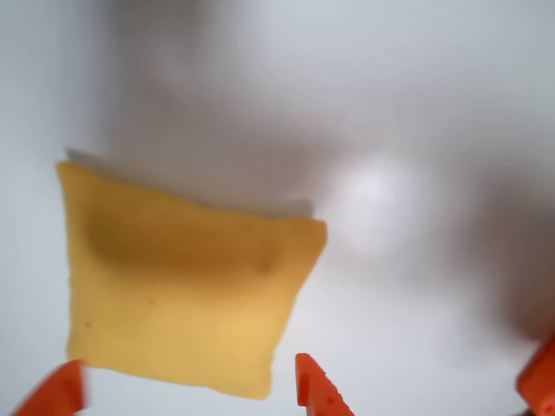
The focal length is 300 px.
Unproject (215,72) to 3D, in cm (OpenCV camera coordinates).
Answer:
(-2.6, -6.0, 13.0)

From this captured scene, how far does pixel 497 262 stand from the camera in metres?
0.162

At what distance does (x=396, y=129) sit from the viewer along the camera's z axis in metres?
0.141

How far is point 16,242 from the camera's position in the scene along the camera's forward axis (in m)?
0.161

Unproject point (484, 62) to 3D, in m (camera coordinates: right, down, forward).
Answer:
(0.091, -0.065, 0.130)

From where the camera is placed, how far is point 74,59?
0.127 m

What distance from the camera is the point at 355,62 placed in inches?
5.10

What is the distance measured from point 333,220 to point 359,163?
3.2 cm

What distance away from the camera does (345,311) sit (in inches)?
7.11

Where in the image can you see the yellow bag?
(183, 290)

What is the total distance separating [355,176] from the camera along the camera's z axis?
15.0 cm

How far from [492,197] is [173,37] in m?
0.168

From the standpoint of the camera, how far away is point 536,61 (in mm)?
130

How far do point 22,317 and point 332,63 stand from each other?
225 millimetres

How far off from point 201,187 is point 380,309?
0.409 feet

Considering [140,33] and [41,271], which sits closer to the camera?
[140,33]
